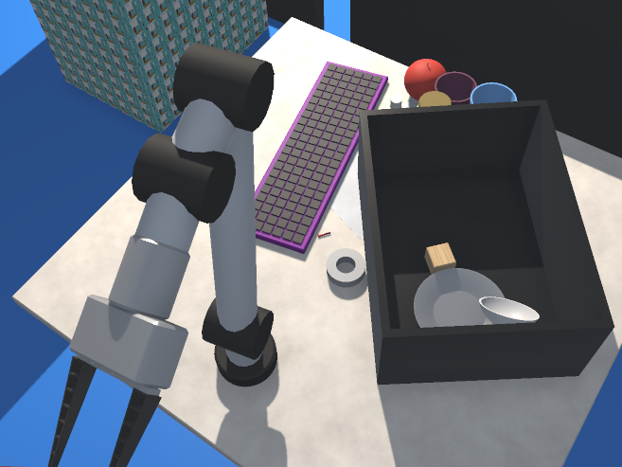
how about the keyboard @ (313, 156), is it farther than 250 cm from the camera Answer: nope
how far away is the bowl @ (506, 310) from the camera in this shot Answer: approx. 111.0 cm
Given 180 cm, is the surface at (455, 263) nearer the camera than that? Answer: yep
How far from the camera would you say the surface at (337, 283) is? Answer: approx. 116.7 cm
Need depth of the surface at (488, 274) from the camera. Answer: approx. 117.1 cm
I'm checking: the block @ (439, 258) further than 50 cm from the camera? Answer: yep
